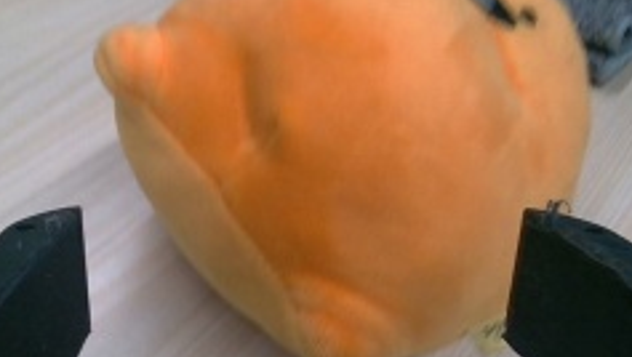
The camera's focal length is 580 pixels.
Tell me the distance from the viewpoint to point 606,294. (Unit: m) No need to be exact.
It's roughly 0.08 metres from the lens.
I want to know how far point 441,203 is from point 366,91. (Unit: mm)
Approximately 31 millimetres.
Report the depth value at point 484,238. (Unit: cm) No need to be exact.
It's about 14 centimetres away.
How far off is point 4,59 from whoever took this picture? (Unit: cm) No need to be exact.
It's 25 centimetres away.
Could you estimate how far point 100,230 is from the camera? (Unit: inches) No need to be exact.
Point 100,230 sits about 8 inches away.
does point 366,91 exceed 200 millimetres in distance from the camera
no
